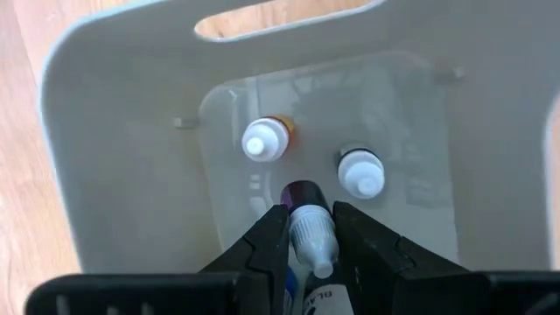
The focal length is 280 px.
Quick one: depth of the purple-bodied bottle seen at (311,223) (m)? 0.093 m.
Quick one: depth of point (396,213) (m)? 0.145 m.
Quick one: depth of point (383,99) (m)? 0.135 m.
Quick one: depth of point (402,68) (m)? 0.132 m.
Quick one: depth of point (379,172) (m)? 0.120 m.
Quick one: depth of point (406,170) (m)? 0.140 m.
